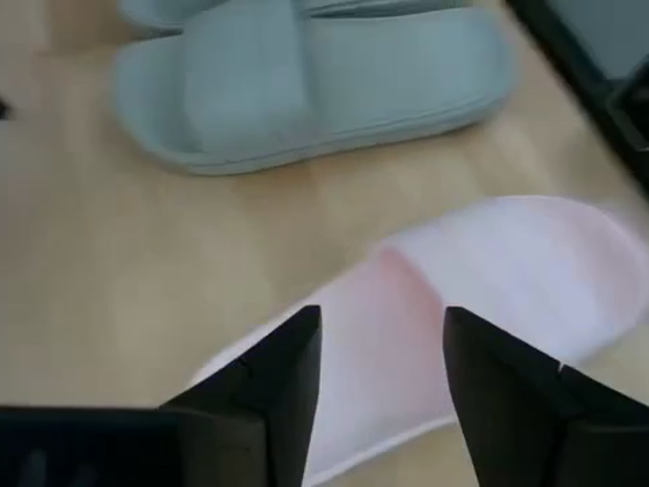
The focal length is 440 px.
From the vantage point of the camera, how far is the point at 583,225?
9.18 inches

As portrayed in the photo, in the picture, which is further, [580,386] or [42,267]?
[42,267]

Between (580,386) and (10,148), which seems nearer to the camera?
(580,386)

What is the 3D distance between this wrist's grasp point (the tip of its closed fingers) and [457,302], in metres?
0.092

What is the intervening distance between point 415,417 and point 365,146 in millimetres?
169

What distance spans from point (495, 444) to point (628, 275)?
197mm

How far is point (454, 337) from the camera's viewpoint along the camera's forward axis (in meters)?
0.089

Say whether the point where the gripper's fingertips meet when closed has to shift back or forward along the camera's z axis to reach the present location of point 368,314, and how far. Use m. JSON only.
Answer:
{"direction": "forward", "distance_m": 0.117}

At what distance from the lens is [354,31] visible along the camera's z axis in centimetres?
29.1

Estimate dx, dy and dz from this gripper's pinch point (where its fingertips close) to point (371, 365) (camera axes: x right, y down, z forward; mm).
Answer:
(10, 41, 109)

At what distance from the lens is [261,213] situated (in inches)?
10.88

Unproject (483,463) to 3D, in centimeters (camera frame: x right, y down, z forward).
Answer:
(2.9, 4.0, 7.7)

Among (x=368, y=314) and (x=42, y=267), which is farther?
(x=42, y=267)

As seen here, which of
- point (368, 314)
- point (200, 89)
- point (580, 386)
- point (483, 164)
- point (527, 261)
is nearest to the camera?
point (580, 386)

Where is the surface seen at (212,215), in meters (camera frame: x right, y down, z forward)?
(-0.070, -0.017, 0.277)

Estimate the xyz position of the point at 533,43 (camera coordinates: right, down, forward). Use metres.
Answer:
(0.154, -0.147, 0.318)

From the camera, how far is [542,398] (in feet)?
0.199

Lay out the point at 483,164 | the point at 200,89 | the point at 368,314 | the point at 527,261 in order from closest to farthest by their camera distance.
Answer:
the point at 527,261 → the point at 368,314 → the point at 200,89 → the point at 483,164

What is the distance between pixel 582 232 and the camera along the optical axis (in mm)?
232

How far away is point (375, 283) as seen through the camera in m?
0.229

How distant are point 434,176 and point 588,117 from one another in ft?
0.387

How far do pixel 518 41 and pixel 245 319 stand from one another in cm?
27.7

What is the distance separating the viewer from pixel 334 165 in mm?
286

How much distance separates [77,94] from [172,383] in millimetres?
220

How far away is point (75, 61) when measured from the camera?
0.328 meters

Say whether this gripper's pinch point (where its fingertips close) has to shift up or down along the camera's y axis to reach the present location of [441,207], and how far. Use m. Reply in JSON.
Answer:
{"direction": "up", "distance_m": 0.043}

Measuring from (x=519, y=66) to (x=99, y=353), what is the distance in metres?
0.333
